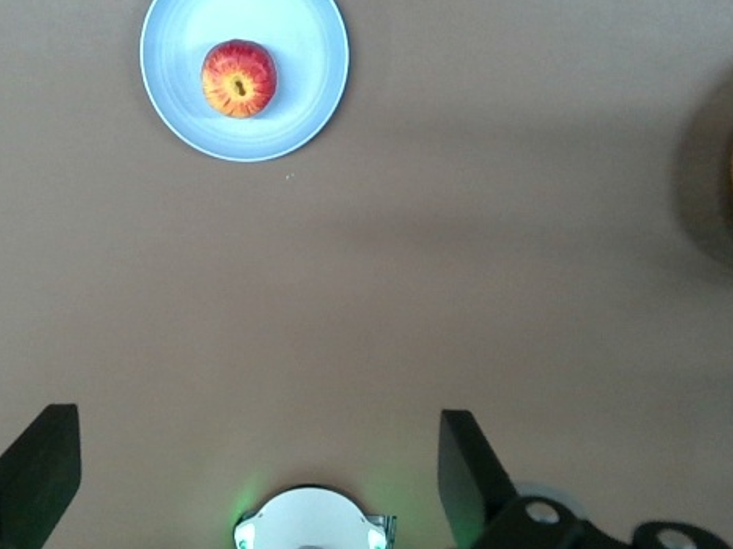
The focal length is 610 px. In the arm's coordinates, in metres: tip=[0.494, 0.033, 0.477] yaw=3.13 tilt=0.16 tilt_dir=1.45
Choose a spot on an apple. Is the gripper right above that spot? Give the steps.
Apple: pixel (239, 73)
Going straight down, the gripper lands at: (296, 160)
Offset right in the picture ≈ -0.048 m
Offset up in the picture ≈ 0.090 m
Picture right, in the arm's axes = (cos(yaw), sin(yaw)) = (cos(3.13), sin(3.13)) = (-1.000, 0.012)
Picture up, in the arm's axes = (-sin(yaw), cos(yaw)) = (-0.012, -1.000)
Move = offset right × picture right + offset up × picture up = -0.048 × (-1.000, 0.012) + 0.090 × (-0.012, -1.000) = (0.047, -0.091) m
New position = tip + move = (0.494, 0.033) + (0.047, -0.091) = (0.541, -0.058) m
Distance to move = √(0.047² + (-0.091)²) = 0.102 m
Lined up (within 0.02 m)? 0.102 ≥ 0.02, so no
